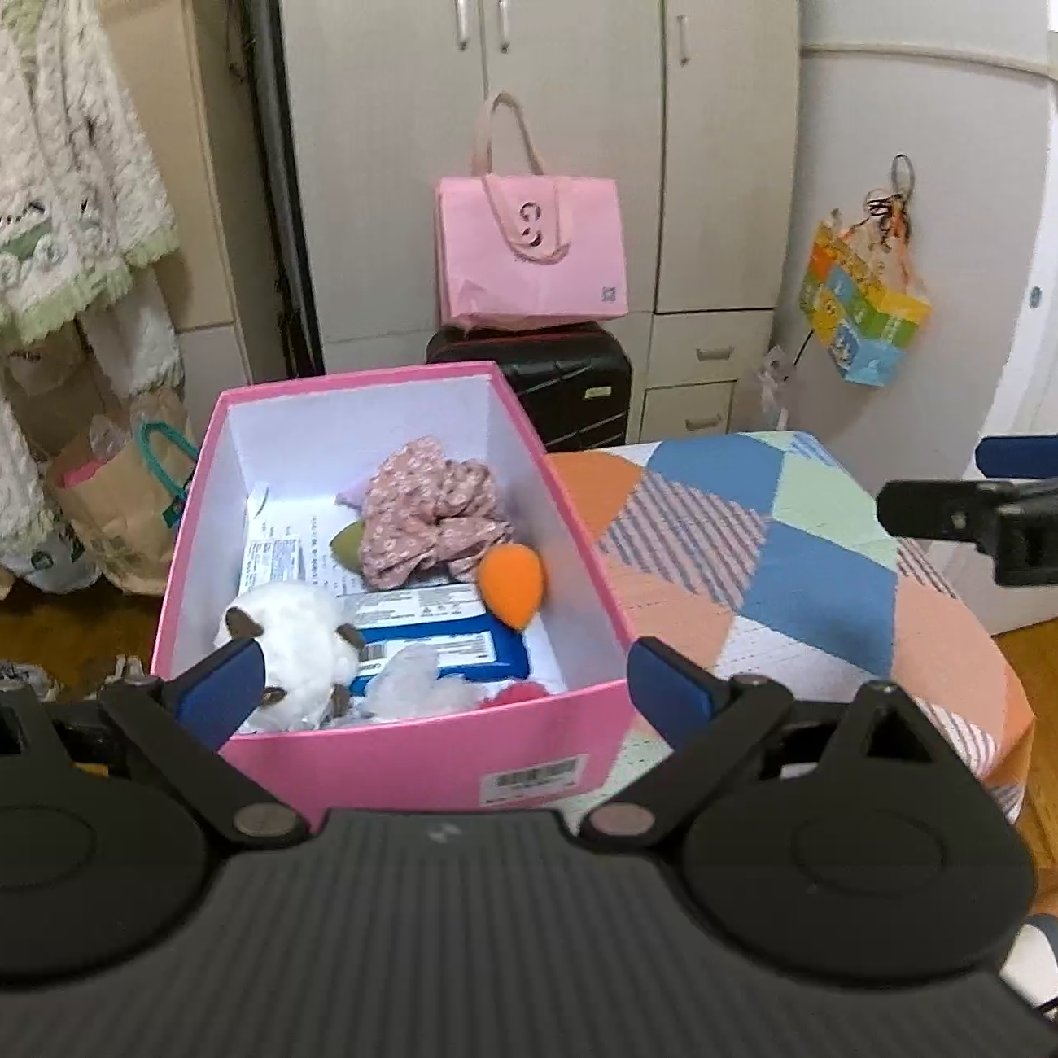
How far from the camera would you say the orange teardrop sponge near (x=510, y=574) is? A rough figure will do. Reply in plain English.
Maybe 35 cm.

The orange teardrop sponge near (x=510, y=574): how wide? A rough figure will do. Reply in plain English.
I'd estimate 5 cm.

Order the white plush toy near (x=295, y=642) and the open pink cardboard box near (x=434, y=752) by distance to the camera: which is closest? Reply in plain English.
The open pink cardboard box is nearer.

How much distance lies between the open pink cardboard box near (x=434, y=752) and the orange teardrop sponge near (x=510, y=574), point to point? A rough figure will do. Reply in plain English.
Roughly 15 cm.

